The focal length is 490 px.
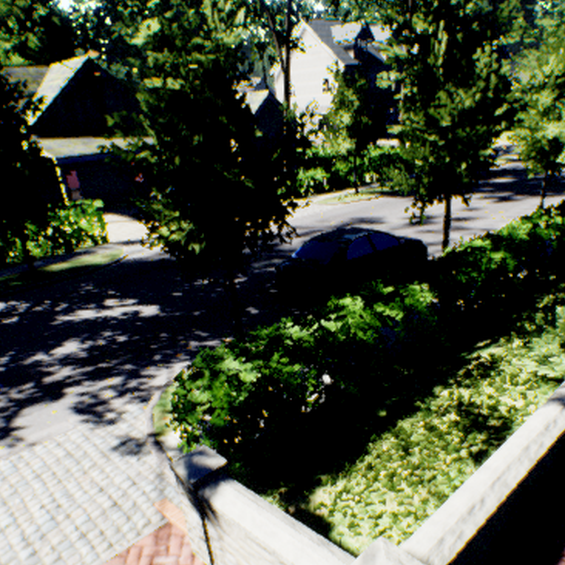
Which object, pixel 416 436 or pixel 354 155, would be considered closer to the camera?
pixel 416 436

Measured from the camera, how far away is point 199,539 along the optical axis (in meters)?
5.25

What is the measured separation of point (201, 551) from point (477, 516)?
10.4 feet

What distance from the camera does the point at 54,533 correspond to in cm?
622

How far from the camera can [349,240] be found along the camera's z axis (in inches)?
504

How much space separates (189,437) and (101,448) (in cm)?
199

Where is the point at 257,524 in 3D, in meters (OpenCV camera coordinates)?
(-0.23, 2.21, 4.27)

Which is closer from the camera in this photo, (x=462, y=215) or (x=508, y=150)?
(x=462, y=215)

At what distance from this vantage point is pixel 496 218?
68.5 feet

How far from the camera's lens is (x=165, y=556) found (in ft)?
18.4

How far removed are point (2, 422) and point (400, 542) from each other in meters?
7.47

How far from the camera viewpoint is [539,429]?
15.4 feet

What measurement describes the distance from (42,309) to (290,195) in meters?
8.72

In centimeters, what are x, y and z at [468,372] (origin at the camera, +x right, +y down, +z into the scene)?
(312, 153, 793)

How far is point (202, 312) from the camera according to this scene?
13.4 meters

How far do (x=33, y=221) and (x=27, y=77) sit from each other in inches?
749

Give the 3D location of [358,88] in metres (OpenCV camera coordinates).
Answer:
(3.90, -9.36, 25.69)

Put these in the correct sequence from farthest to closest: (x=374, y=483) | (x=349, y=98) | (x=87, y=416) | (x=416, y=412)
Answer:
(x=349, y=98) → (x=87, y=416) → (x=416, y=412) → (x=374, y=483)

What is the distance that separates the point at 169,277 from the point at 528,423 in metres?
13.4

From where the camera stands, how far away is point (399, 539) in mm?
4987

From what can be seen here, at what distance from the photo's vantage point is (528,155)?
19371 millimetres

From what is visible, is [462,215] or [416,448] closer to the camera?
[416,448]

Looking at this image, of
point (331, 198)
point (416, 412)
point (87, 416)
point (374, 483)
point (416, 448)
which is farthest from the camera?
point (331, 198)
